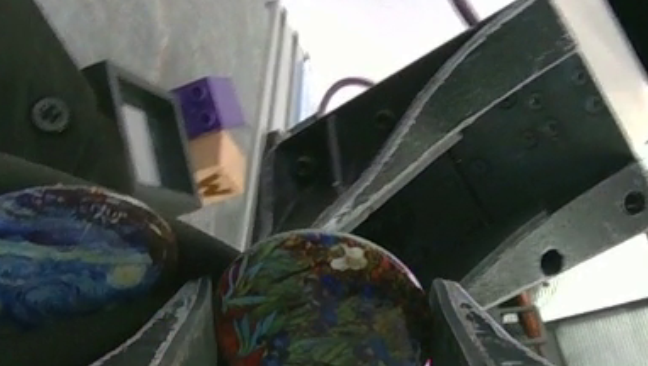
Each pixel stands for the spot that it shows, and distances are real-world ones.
Input: Distance between the point at (139, 343) and the point at (190, 26) please
Output: Roughly 44.0 cm.
Input: the point at (190, 26) or the point at (177, 210) nearer to camera
Output: The point at (177, 210) is closer to the camera.
Input: So how far away from us is the point at (217, 227) in this picture?
Output: 46.6 cm, roughly.
Input: Are the camera and the point at (51, 243) separated by more than 20 cm?
Output: Nope.
Input: How far apart are the point at (51, 243) and the point at (180, 200) in real space, point to point?
Output: Close to 23.3 cm.
Input: How far is the point at (180, 200) from me, looking through this camera?
Output: Close to 38.9 cm.
Input: How distant is the point at (177, 210) from the point at (273, 178)?
Output: Straight line: 17.3 cm.
Input: Would the point at (139, 343) be more than 5.2 cm from the camera in this shot?
Output: Yep.
